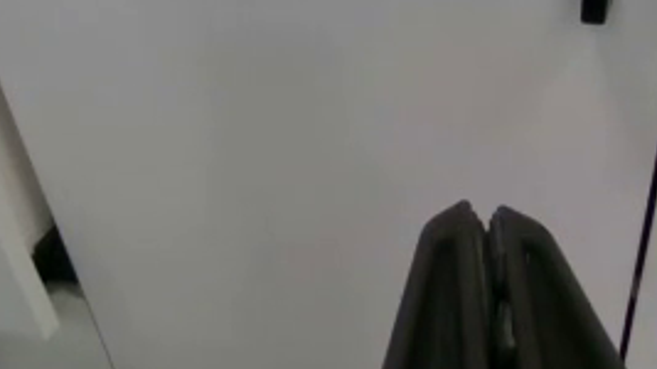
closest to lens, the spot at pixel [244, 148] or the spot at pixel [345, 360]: spot at pixel [244, 148]
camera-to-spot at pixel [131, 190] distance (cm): 50.6
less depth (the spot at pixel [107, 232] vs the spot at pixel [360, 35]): spot at pixel [360, 35]
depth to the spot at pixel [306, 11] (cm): 38.9
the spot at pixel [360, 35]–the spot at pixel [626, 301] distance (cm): 19.2
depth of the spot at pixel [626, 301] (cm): 39.9
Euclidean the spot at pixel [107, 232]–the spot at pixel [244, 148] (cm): 14.0
